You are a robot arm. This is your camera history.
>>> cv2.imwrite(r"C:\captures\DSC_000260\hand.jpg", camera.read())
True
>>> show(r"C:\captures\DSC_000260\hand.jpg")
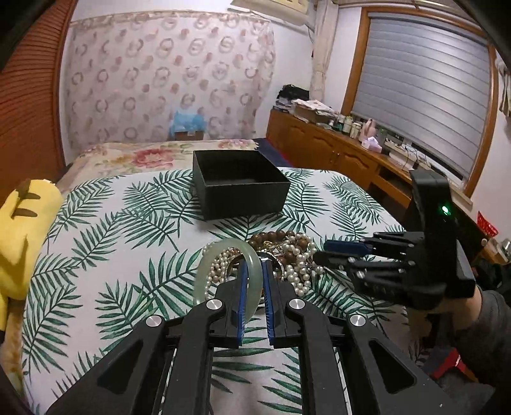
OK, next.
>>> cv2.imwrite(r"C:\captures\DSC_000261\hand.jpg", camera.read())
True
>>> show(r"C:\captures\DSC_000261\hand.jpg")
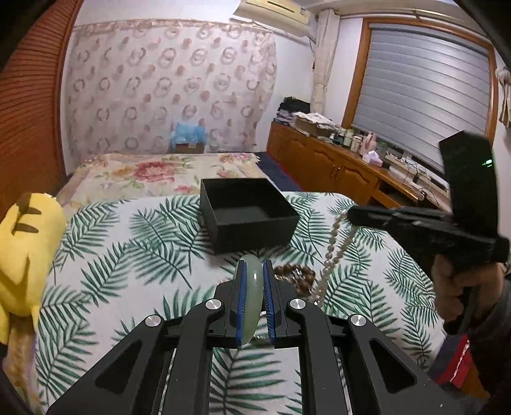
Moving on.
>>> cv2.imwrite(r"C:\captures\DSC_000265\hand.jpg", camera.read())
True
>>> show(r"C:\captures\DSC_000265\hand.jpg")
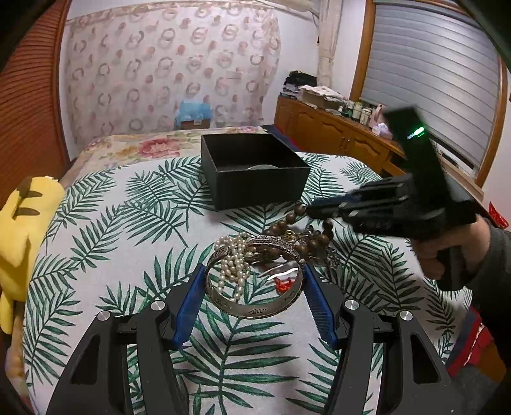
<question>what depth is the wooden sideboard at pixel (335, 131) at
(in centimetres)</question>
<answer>around 143.2 cm</answer>
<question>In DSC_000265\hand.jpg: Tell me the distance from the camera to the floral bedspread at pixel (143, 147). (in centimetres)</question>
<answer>around 100.2 cm</answer>
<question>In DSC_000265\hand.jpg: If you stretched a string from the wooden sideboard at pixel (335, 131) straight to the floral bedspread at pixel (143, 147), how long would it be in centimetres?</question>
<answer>around 144.9 cm</answer>
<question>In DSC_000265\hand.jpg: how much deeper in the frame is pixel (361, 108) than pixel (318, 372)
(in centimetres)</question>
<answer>around 132.4 cm</answer>
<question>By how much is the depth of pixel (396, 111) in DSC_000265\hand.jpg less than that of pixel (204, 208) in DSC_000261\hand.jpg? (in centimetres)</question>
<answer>21.1 cm</answer>
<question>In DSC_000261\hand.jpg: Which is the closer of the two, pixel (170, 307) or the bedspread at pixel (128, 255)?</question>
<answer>pixel (170, 307)</answer>
